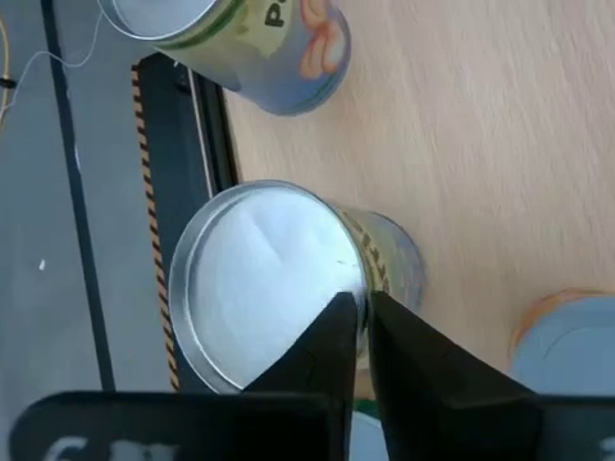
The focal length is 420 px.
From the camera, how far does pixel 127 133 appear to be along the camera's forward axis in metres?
1.571

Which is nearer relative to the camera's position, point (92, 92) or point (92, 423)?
point (92, 423)

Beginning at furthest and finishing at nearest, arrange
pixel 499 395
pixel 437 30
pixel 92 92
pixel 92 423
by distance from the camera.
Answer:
pixel 92 92
pixel 437 30
pixel 499 395
pixel 92 423

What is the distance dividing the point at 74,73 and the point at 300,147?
1847 mm

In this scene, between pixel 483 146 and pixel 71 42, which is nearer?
pixel 483 146

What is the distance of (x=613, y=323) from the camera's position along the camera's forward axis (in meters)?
0.144

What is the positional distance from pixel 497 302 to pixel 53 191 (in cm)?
191.7

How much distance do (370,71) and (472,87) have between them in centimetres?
5.2

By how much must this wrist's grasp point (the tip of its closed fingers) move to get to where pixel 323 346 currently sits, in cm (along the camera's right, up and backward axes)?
(-1.1, 0.0, 3.6)

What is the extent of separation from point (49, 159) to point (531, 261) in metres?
1.973

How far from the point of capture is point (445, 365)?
0.214 ft

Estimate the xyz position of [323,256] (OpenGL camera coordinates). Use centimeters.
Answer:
(0.5, -0.7, -11.6)

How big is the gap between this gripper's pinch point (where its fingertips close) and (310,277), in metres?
0.017

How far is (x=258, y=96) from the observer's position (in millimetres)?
204

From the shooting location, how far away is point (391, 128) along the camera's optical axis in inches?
8.15

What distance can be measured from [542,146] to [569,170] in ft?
0.050

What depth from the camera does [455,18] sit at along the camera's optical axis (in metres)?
0.196

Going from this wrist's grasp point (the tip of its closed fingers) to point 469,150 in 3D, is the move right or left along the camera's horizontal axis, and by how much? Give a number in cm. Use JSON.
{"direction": "right", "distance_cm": 6.2}

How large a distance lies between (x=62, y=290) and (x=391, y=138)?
179.4 centimetres

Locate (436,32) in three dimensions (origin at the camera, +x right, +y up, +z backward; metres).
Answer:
(0.063, 0.096, -0.200)

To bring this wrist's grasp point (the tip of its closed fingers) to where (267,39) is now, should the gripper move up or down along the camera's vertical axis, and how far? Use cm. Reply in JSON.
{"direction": "up", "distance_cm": 9.6}

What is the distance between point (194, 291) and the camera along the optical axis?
132 millimetres

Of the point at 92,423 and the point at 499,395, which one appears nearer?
the point at 92,423

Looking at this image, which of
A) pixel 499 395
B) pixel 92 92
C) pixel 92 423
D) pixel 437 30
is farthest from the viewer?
pixel 92 92

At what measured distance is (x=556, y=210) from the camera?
0.175m

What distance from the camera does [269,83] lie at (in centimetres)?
19.2

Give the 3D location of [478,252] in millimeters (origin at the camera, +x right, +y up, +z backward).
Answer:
(78, -10, -187)
